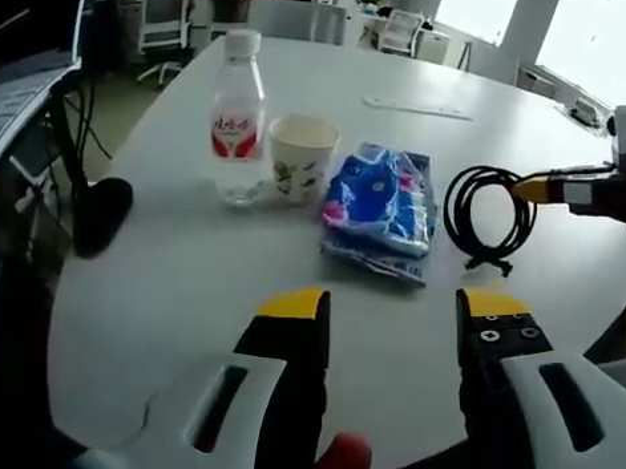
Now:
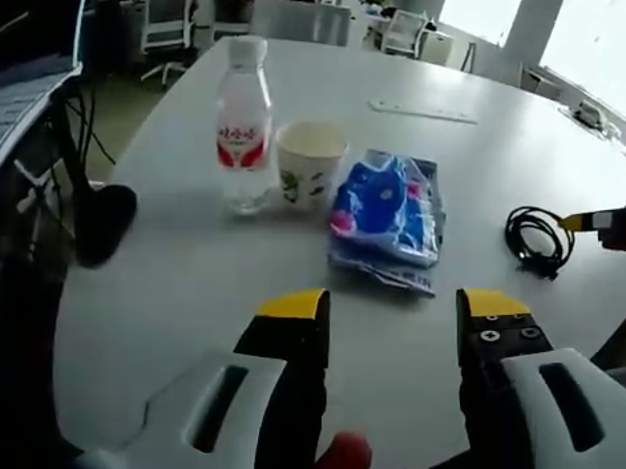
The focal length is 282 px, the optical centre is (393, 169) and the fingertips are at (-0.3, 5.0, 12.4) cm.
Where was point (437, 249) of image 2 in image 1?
[429, 239]
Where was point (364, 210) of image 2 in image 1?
[356, 201]
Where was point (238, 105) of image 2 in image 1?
[233, 97]
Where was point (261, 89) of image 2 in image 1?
[254, 81]
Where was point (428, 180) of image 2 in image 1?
[420, 172]
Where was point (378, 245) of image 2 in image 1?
[370, 235]
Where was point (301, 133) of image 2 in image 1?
[293, 124]
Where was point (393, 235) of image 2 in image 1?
[383, 224]
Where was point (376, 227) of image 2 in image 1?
[368, 217]
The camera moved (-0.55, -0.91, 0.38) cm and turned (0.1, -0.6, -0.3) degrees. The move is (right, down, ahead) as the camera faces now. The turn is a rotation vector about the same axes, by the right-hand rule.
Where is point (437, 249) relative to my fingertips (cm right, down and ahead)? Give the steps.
In image 1: (429, 239)
Lens distortion: small
Without the rotation = (429, 239) rotated by (-0.1, 0.6, 0.3) degrees = (432, 240)
Parallax in y = 240 - 249 = -9 px, too small to triangulate
Depth by eye ≈ 29.0 cm
Right of the camera ≈ 4.7 cm
Down from the camera ≈ 8.6 cm
Offset = (right, down, depth) - fingertips = (4.7, 8.6, 29.0) - (-0.3, 5.0, 12.4) = (5.0, 3.6, 16.6) cm
Between the fingers? no
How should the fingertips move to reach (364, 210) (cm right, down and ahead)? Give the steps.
In image 1: (356, 201)
Lens distortion: small
Without the rotation = (356, 201) rotated by (-0.1, 0.6, 0.3) degrees = (359, 201)
Parallax in y = 201 - 210 = -9 px, too small to triangulate
Depth by eye ≈ 29.7 cm
Right of the camera = (x - centre x) * depth / focal length = (364 - 393) * 29.7 / 282 = -3.1 cm
Down from the camera = (y - centre y) * depth / focal length = (210 - 169) * 29.7 / 282 = 4.3 cm
Offset = (right, down, depth) - fingertips = (-3.1, 4.3, 29.7) - (-0.3, 5.0, 12.4) = (-2.8, -0.7, 17.3) cm
Between the fingers? no
